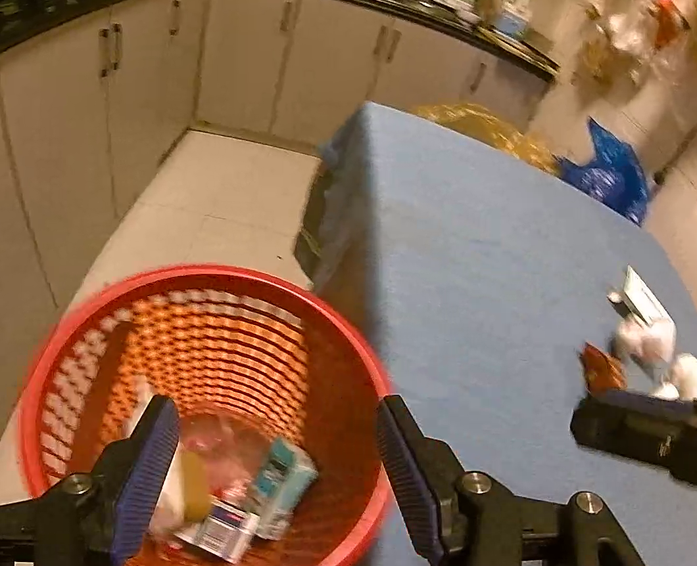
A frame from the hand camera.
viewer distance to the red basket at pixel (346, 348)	10 in
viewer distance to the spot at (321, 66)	58 in
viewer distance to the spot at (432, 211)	16 in
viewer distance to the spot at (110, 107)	33 in
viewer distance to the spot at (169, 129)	54 in
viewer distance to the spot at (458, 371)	11 in
